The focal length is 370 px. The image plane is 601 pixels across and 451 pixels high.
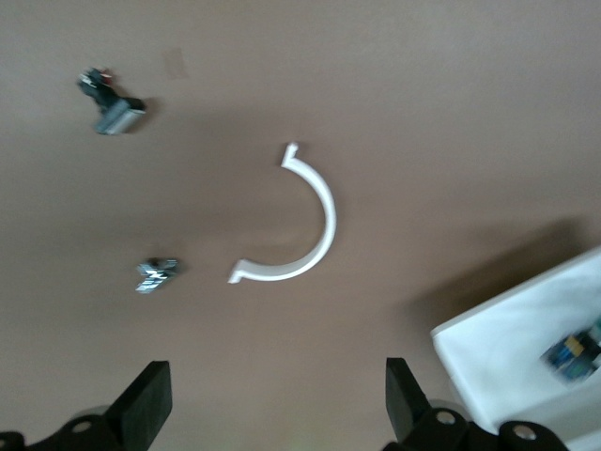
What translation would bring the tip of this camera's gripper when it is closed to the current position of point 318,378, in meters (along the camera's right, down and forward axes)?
(0.034, 0.168, 0.398)

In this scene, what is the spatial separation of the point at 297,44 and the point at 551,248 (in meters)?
0.405

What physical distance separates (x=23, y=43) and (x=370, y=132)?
0.380 meters

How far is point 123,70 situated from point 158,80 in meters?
0.038

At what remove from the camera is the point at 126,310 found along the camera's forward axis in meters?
0.514

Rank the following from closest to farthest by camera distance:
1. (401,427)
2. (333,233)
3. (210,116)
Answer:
1. (401,427)
2. (210,116)
3. (333,233)

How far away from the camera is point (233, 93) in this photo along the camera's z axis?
15.64 inches

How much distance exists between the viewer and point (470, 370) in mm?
467

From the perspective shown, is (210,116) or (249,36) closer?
(249,36)

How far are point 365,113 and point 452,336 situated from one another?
28.6 cm

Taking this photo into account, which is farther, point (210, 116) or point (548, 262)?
point (548, 262)

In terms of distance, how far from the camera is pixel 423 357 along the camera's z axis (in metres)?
0.544

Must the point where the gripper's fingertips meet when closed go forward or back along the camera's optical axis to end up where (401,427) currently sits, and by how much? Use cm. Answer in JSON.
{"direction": "back", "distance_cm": 3.8}

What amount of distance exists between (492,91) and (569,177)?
0.481ft

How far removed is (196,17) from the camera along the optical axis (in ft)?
1.208

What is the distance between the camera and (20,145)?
422 mm

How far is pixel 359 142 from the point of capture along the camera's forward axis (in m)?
0.417

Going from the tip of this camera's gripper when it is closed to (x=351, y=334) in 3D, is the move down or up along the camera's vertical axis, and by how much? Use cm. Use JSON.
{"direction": "down", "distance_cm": 8.9}

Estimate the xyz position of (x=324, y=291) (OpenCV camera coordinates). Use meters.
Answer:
(0.029, 0.085, 0.498)

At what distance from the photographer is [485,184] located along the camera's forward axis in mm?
435

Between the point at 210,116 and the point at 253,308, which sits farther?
the point at 253,308

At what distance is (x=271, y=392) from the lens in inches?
22.63

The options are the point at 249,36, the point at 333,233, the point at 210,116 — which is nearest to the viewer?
the point at 249,36

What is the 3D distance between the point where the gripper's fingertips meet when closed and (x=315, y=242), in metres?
0.308

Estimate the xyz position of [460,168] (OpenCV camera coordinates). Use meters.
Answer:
(0.185, -0.072, 0.428)

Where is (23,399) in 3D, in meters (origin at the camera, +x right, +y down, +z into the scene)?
(-0.452, 0.275, 0.585)

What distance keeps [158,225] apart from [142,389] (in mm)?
365
